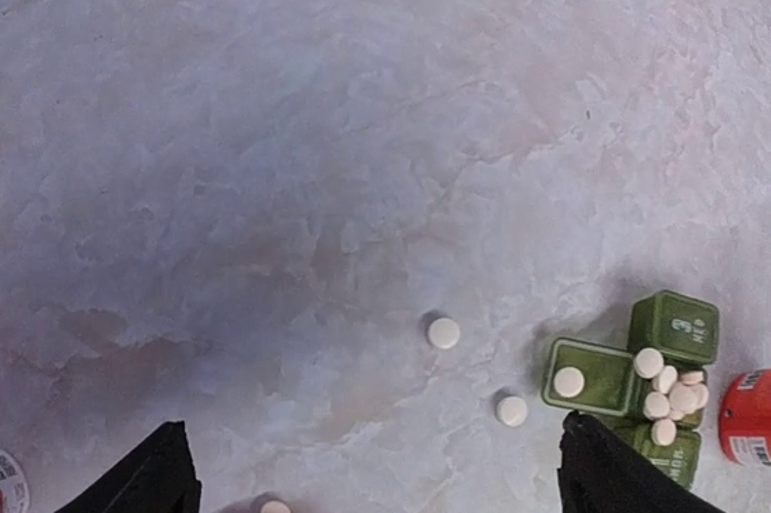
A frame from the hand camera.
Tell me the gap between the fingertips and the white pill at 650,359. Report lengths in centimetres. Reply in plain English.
The white pill at 650,359 lies roughly 13.7 centimetres from the fingertips.

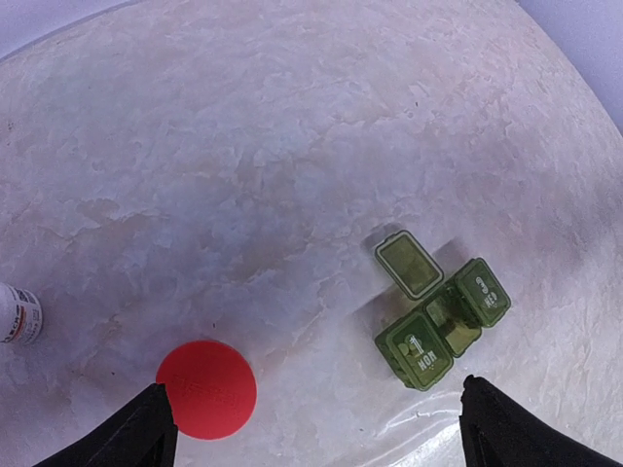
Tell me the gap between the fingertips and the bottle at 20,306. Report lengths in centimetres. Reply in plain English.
The bottle at 20,306 lies roughly 16.0 centimetres from the fingertips.

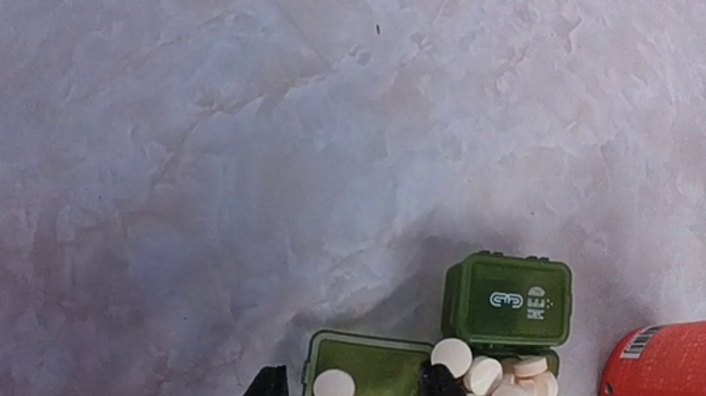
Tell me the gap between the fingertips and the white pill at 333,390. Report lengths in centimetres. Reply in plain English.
The white pill at 333,390 lies roughly 3.9 centimetres from the fingertips.

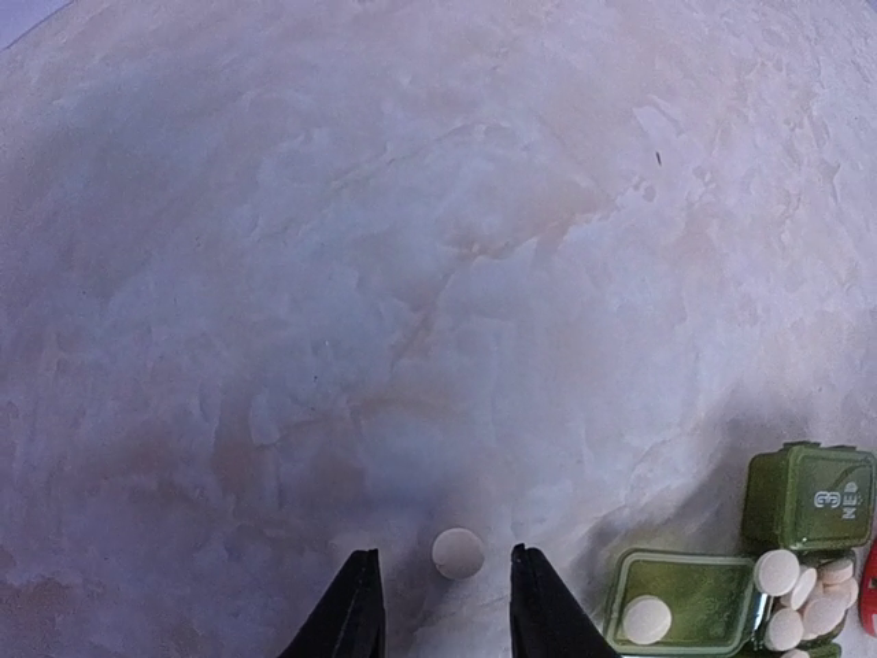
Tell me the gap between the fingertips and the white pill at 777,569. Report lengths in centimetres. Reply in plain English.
The white pill at 777,569 lies roughly 8.3 centimetres from the fingertips.

